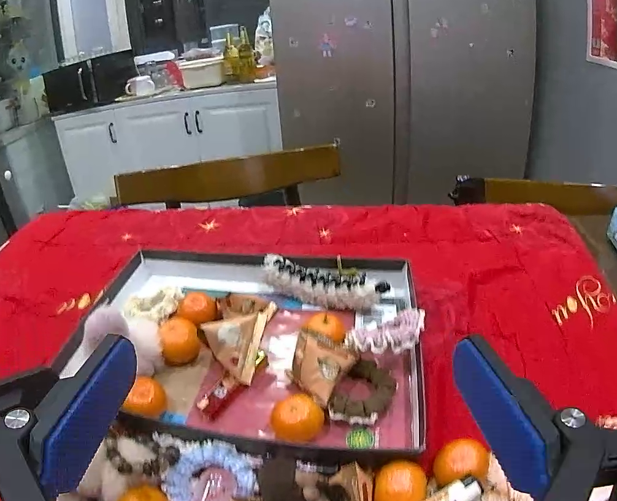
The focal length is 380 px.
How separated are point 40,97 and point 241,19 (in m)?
1.272

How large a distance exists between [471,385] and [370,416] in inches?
6.84

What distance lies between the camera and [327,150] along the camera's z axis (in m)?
0.768

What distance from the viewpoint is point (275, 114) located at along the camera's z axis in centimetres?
160.4

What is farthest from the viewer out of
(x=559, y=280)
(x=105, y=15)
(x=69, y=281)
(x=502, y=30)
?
(x=105, y=15)

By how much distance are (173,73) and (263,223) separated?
154.6 centimetres

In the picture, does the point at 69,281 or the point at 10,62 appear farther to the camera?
the point at 10,62

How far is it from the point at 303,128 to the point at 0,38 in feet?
5.625

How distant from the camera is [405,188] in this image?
4.304 feet

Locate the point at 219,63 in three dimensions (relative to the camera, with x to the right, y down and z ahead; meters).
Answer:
(-0.410, -0.864, 1.563)

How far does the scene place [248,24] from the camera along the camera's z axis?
1708mm

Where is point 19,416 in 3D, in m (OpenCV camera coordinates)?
(-0.065, 0.040, 0.062)

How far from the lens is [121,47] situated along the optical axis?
1.798 m

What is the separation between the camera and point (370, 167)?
1.278 metres

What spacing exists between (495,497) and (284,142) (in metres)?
1.216

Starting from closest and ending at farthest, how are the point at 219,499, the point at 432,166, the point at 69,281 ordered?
the point at 219,499, the point at 69,281, the point at 432,166

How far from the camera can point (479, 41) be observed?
0.986 m

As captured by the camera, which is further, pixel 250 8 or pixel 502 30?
pixel 250 8

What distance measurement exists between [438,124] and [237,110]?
0.904m

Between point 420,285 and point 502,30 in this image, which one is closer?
point 420,285

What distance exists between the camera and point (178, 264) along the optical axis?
425 mm

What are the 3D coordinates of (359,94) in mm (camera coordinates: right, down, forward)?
(167, -502, 1143)

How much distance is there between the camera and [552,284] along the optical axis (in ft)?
1.229
